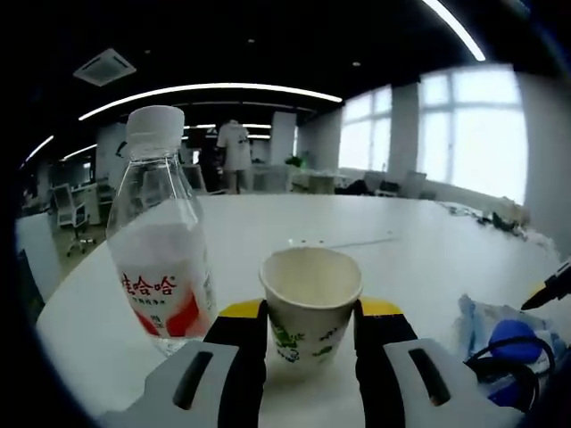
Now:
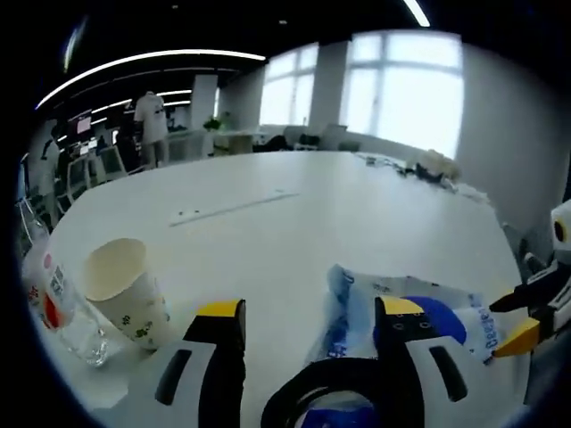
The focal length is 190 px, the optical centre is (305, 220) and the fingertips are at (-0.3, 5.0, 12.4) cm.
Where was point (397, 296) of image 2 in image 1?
[501, 319]
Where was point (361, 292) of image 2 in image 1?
[480, 316]
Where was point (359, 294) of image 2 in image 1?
[478, 317]
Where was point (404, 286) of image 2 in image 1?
[503, 312]
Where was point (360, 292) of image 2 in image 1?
[479, 315]
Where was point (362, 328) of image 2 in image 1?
[482, 341]
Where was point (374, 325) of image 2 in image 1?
[489, 339]
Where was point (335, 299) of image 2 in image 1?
[469, 319]
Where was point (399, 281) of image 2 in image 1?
[500, 308]
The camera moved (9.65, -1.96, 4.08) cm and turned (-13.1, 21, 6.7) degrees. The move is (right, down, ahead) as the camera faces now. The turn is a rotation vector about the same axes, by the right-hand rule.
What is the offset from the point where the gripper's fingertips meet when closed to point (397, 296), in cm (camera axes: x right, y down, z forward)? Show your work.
Match in image 1: (501, 319)
Lens distortion: too large to triangulate
Estimated depth: about 17.3 cm
Right of the camera: about 9.8 cm
Down from the camera: about 8.1 cm
Offset = (right, down, depth) - fingertips = (9.8, 8.1, 17.3) - (-0.3, 5.0, 12.4) = (10.1, 3.1, 4.9) cm
Is that point where the fingertips would close? no
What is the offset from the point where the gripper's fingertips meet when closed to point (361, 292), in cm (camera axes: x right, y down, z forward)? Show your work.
Match in image 1: (480, 316)
Lens distortion: too large to triangulate
Estimated depth: about 17.3 cm
Right of the camera: about 5.6 cm
Down from the camera: about 7.2 cm
Offset = (right, down, depth) - fingertips = (5.6, 7.2, 17.3) - (-0.3, 5.0, 12.4) = (5.9, 2.2, 4.9) cm
Is that point where the fingertips would close? no
